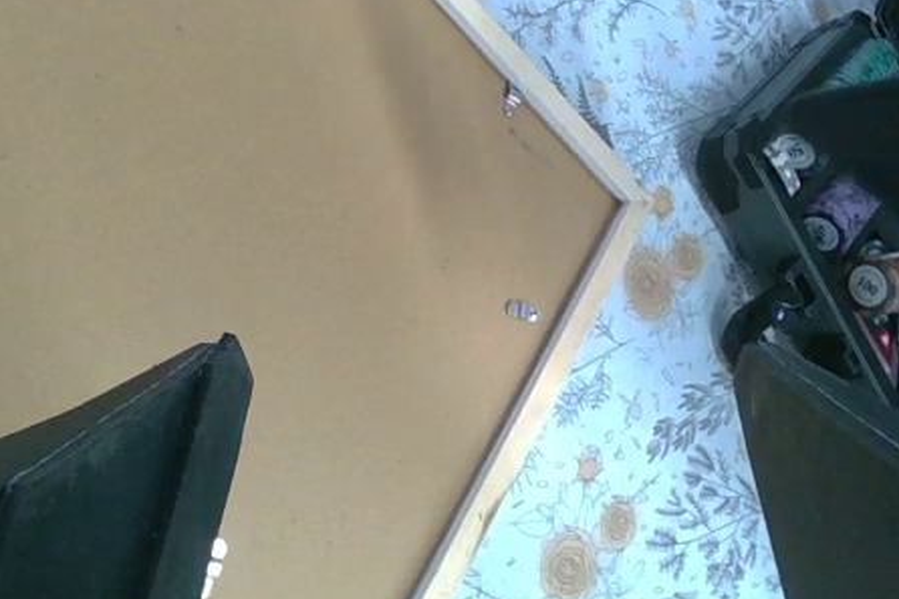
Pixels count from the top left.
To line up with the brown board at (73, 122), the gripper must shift left.
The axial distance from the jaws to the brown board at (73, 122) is 17.7 cm.
